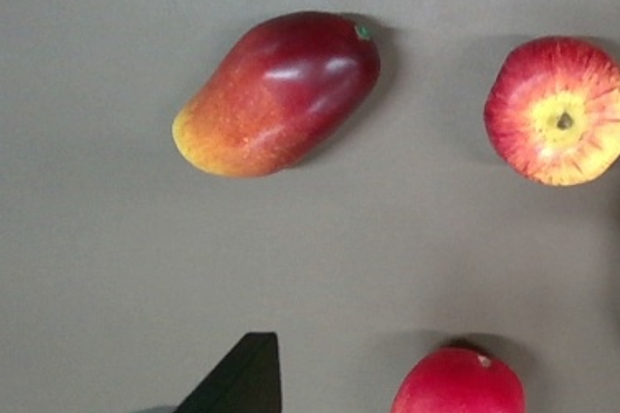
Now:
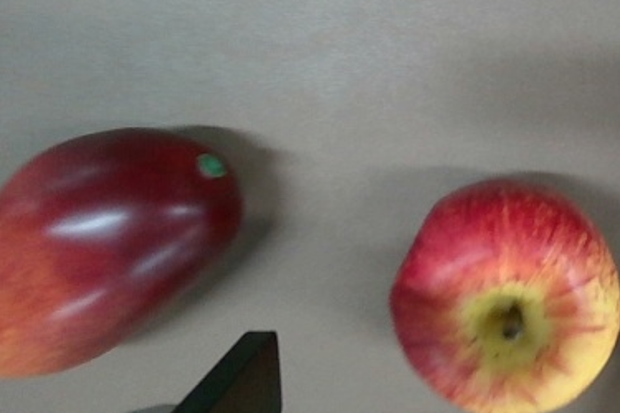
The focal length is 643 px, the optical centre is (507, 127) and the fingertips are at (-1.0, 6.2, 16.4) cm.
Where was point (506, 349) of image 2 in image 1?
[561, 136]
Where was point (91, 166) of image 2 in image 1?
[289, 33]
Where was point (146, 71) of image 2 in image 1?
out of view
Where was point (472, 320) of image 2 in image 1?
[539, 118]
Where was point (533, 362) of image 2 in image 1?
[578, 142]
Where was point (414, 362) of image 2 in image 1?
[502, 147]
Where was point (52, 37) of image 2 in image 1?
out of view
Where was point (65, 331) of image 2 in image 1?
[279, 139]
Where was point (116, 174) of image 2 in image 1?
[306, 37]
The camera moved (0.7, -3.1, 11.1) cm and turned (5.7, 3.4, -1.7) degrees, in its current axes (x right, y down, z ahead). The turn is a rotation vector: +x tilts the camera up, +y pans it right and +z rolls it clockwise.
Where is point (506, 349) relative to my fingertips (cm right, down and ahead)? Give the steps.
In image 1: (561, 136)
Lens distortion: small
With the camera's turn undone = (561, 136) rotated by (-5.7, -3.4, 1.7) degrees = (522, 201)
Disparity in y = 201 - 349 = -148 px
Pixels from centre = 201 - 127 = 74 px
Depth = (focal length * move down - pixels from centre * move ahead) / disparity = (643 * (-3.1) - 74 * 11.1) / (-148) = (-1993.3 - 821.4) / (-148) = -2814.7 / (-148) = 19.0 cm
Right of the camera = (x - centre x) * depth / focal length = (506 - 507) * 19.0 / 643 = 0.0 cm
Down from the camera = (y - centre y) * depth / focal length = (349 - 127) * 19.0 / 643 = 6.6 cm
From the fingertips = (right, down, depth) - fingertips = (0.0, 6.6, 19.0) - (-1.0, 6.2, 16.4) = (1.0, 0.4, 2.6) cm
If I closed now, would that point be between the fingertips? no
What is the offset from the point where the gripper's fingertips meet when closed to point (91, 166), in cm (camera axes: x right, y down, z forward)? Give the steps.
In image 1: (289, 33)
Lens distortion: small
With the camera's turn undone = (289, 33) rotated by (-5.7, -3.4, 1.7) degrees = (250, 89)
Disparity in x = 250 - 91 = 159 px
Pixels from centre = 250 - 507 = -257 px
Depth = (focal length * move right - pixels from centre * move ahead) / disparity = (643 * 0.7 - (-257) * 11.1) / 159 = (450.1 - (-2852.7)) / 159 = 3302.8 / 159 = 20.8 cm
Right of the camera = (x - centre x) * depth / focal length = (91 - 507) * 20.8 / 643 = -13.5 cm
Down from the camera = (y - centre y) * depth / focal length = (166 - 127) * 20.8 / 643 = 1.3 cm
From the fingertips = (right, down, depth) - fingertips = (-13.5, 1.3, 20.8) - (-1.0, 6.2, 16.4) = (-12.5, -4.9, 4.4) cm
If I closed now, would that point be between the fingertips? no
